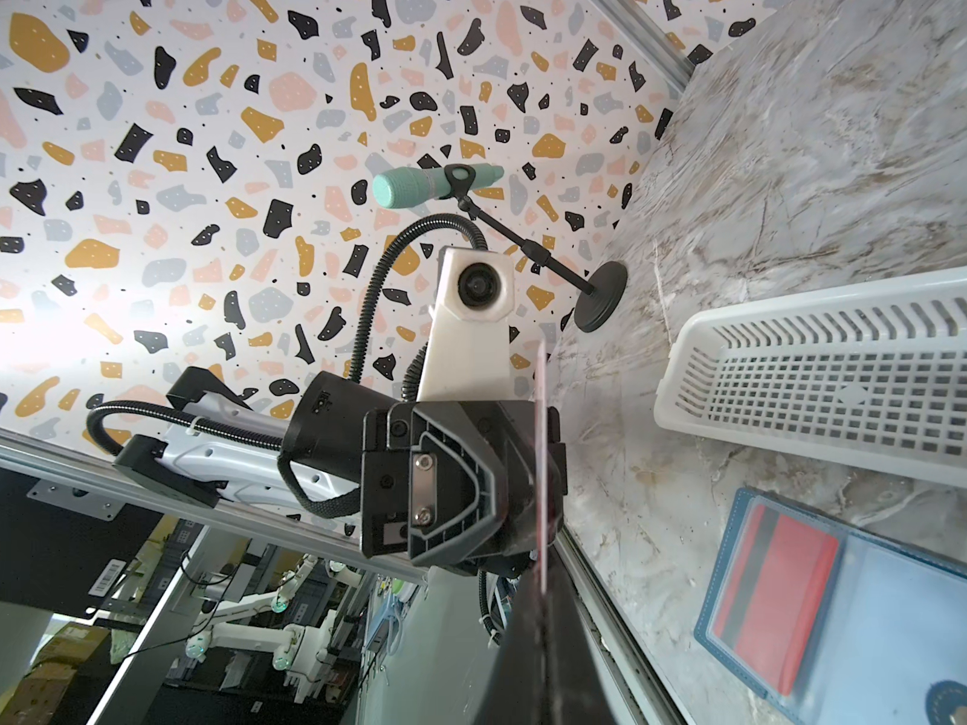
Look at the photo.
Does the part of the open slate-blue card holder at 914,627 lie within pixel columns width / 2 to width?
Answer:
yes
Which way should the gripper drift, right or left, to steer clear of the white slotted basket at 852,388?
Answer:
left
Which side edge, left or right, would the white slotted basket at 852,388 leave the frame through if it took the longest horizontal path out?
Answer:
left
